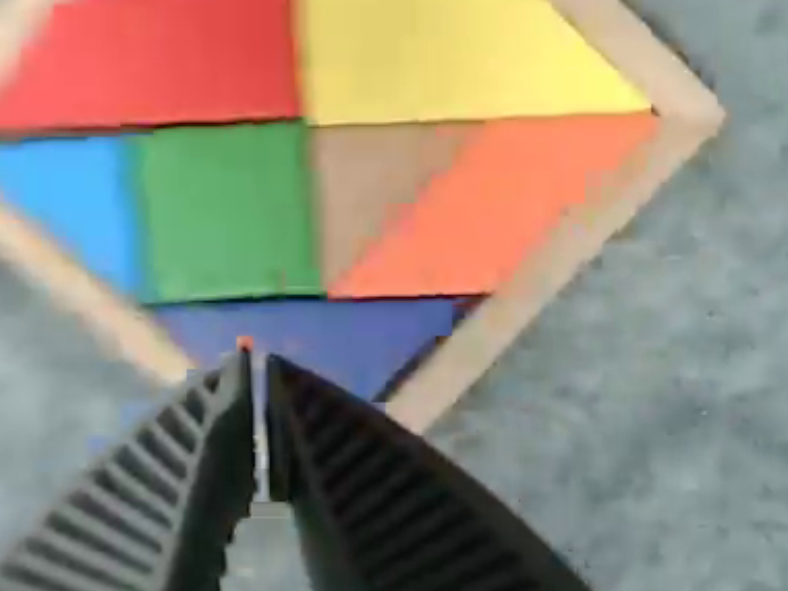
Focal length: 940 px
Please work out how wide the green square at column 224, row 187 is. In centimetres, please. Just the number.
3.3
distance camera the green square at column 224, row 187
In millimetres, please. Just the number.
182
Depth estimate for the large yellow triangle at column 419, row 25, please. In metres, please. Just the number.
0.177
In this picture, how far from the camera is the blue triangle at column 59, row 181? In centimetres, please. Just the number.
18.3
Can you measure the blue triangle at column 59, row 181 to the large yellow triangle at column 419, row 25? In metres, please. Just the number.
0.075
